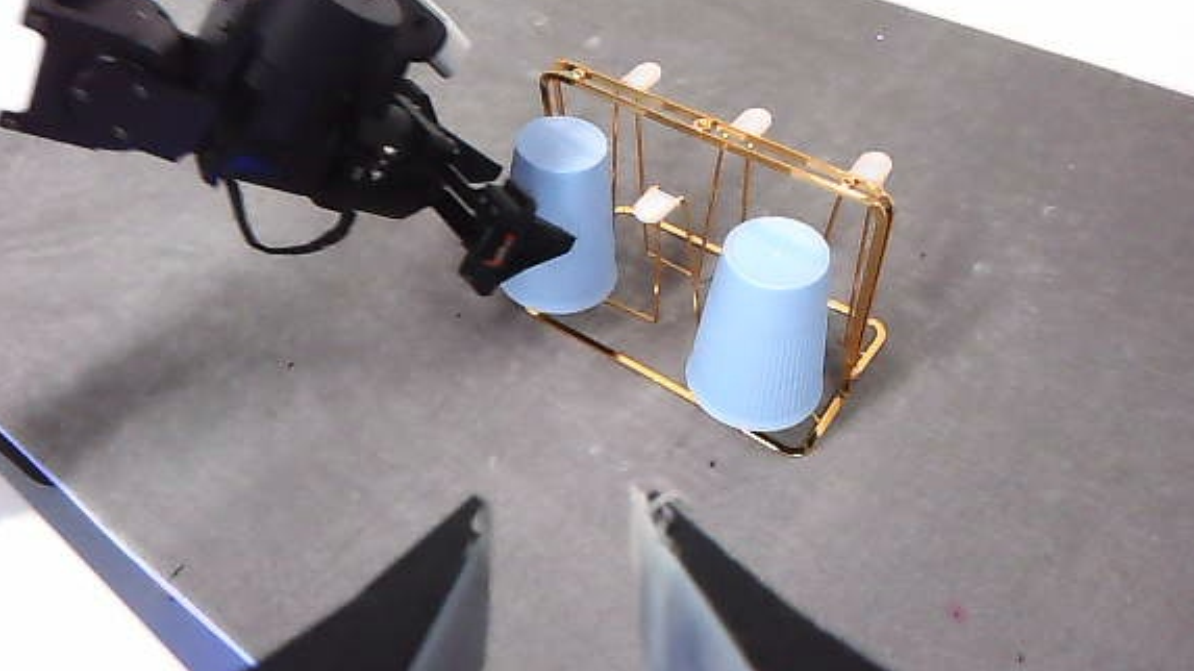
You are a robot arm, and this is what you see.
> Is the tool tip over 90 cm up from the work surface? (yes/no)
no
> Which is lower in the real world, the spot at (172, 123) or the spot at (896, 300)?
the spot at (896, 300)
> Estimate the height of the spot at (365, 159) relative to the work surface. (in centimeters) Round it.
21 cm
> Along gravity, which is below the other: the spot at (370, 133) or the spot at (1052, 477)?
the spot at (1052, 477)
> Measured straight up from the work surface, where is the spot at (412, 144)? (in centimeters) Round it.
21 cm
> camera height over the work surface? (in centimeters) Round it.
51 cm
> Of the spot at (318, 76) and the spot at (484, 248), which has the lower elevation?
the spot at (484, 248)
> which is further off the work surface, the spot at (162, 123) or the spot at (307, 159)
the spot at (162, 123)
